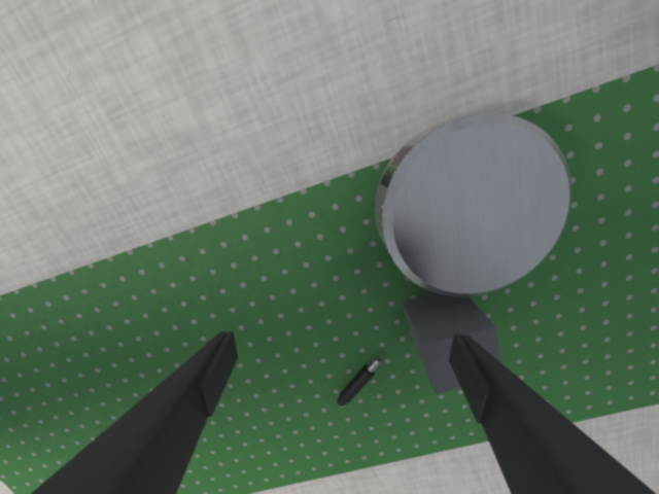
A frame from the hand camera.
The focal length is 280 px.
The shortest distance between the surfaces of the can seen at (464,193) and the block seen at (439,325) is 10mm.
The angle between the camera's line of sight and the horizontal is 71 deg.
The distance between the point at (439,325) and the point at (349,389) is 85mm.
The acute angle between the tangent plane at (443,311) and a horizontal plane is 90 deg.
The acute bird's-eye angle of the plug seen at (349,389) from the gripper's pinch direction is 55 deg.
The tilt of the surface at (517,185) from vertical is 90 deg.
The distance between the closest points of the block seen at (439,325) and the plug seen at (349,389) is 24mm.
